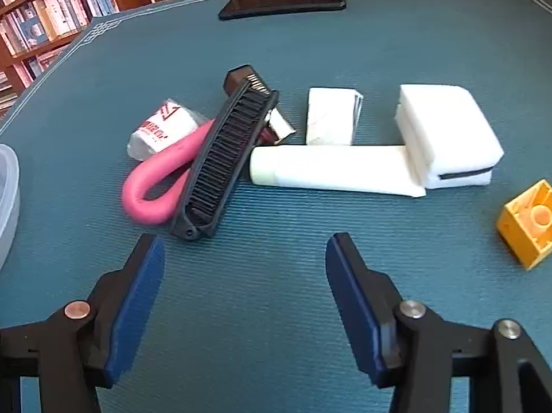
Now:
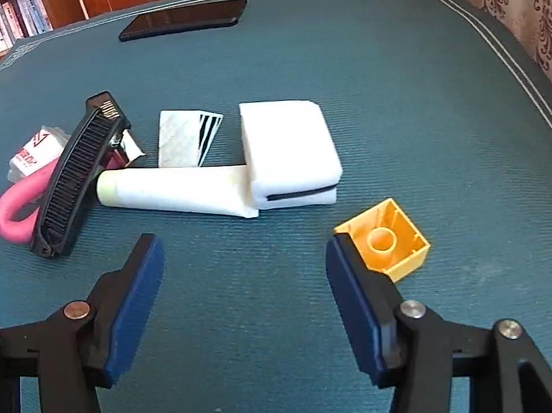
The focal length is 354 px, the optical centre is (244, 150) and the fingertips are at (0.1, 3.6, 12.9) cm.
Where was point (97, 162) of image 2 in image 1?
[254, 137]
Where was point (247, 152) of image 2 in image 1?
[412, 132]
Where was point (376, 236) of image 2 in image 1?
[537, 213]
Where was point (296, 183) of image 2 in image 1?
[465, 163]
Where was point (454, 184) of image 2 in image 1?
out of view
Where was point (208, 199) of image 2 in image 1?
[373, 177]
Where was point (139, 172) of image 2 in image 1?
[296, 149]
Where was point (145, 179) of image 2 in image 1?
[304, 156]
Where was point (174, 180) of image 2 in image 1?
[337, 158]
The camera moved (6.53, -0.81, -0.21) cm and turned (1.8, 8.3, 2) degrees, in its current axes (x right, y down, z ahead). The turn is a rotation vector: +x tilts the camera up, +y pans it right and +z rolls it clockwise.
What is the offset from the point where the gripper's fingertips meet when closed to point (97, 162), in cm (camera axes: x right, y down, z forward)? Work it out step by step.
Same point in image 1: (254, 137)
Lens distortion: too large to triangulate
Estimated depth ~ 20.3 cm
Right of the camera ~ -8.9 cm
Down from the camera ~ 0.7 cm
Offset = (right, down, depth) - fingertips = (-8.9, 0.7, 20.3) - (0.1, 3.6, 12.9) = (-9.0, -2.9, 7.4) cm
Between the fingers? no
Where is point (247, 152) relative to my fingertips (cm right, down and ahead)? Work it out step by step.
Same point in image 1: (412, 132)
Lens distortion: too large to triangulate
Estimated depth ~ 18.8 cm
Right of the camera = (x - centre x) * depth / focal length = (247 - 244) * 18.8 / 354 = 0.2 cm
Down from the camera = (y - centre y) * depth / focal length = (152 - 150) * 18.8 / 354 = 0.1 cm
Offset = (right, down, depth) - fingertips = (0.2, 0.1, 18.8) - (0.1, 3.6, 12.9) = (0.1, -3.5, 5.9) cm
Between the fingers? no
